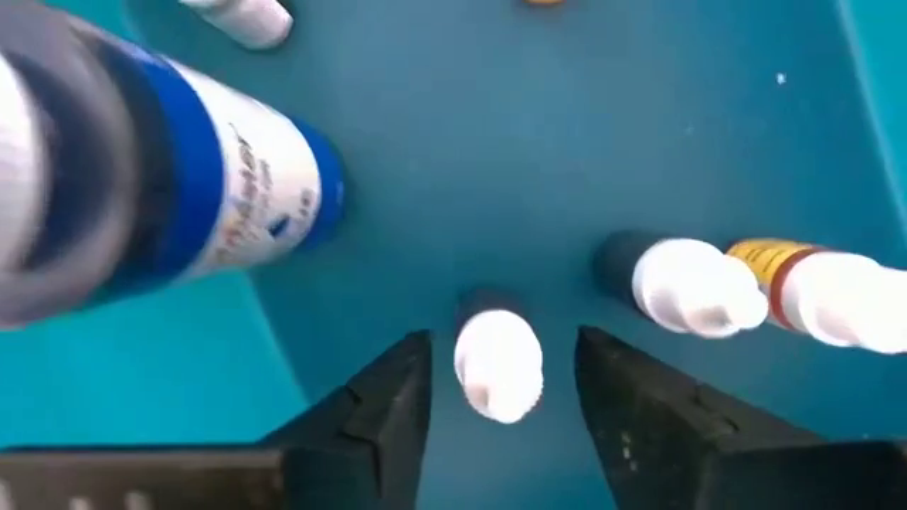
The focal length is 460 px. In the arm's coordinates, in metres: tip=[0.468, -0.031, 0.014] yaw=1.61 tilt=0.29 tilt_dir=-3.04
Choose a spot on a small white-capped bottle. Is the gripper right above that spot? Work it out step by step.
Small white-capped bottle: at (836, 302)
Spot straight below the gripper: (499, 339)
Gap right in the picture ~ 0.060 m
Gap up in the picture ~ 0.013 m
Picture right, in the arm's axes = (cos(yaw), sin(yaw)) = (cos(1.61), sin(1.61)) = (-0.039, 0.999)
Picture up, in the arm's axes = (-sin(yaw), cos(yaw)) = (-0.999, -0.039)
Move = gap right * picture right + gap up * picture up = 0.060 * (-0.039, 0.999) + 0.013 * (-0.999, -0.039) = (-0.015, 0.059) m
Goal = tip + move = (0.468, -0.031) + (-0.015, 0.059) = (0.453, 0.028) m
Length of the move = sqrt((-0.015)**2 + 0.059**2) = 0.061 m
Lined up (within 0.02 m)? 0.061 >= 0.02, so no
